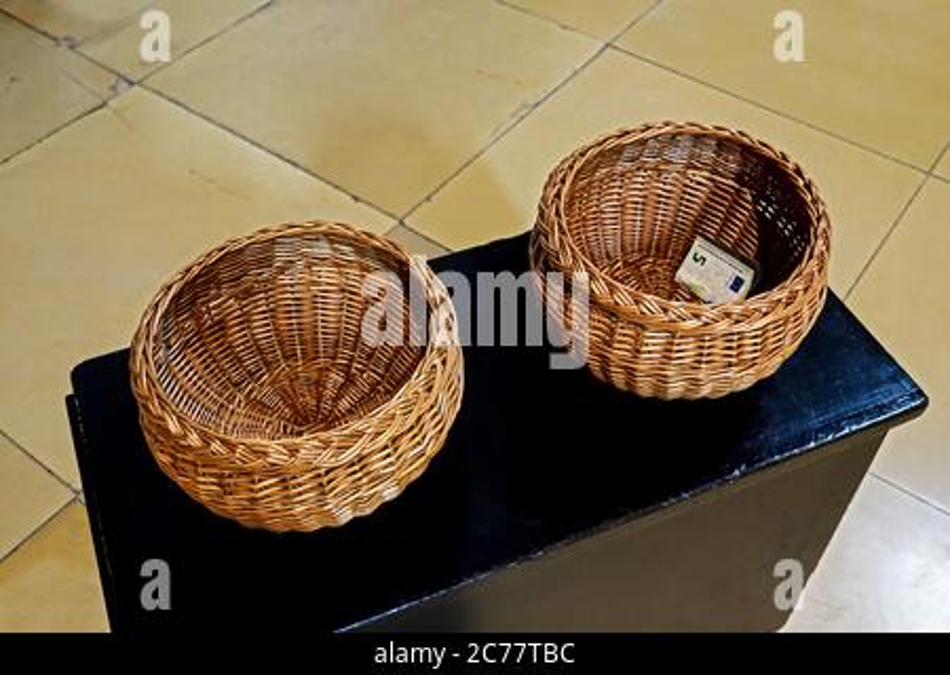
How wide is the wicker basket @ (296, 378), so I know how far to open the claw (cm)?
approx. 25.2 centimeters
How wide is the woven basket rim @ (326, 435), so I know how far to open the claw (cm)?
approx. 23.1 centimeters
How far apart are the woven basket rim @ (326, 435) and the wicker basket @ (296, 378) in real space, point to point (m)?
approx. 0.245 meters
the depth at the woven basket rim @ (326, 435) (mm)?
approx. 1081 millimeters
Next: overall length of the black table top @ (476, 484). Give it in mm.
approx. 644 millimeters
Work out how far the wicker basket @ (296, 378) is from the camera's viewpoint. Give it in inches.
approx. 52.0 inches
